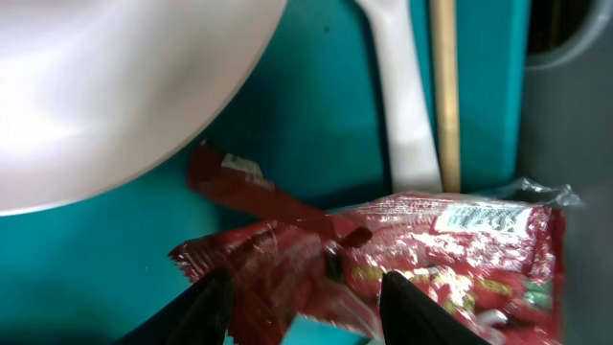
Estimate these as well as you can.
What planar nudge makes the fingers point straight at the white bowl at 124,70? left by 5.3 centimetres and up by 6.0 centimetres
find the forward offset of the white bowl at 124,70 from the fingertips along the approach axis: 2.4 centimetres
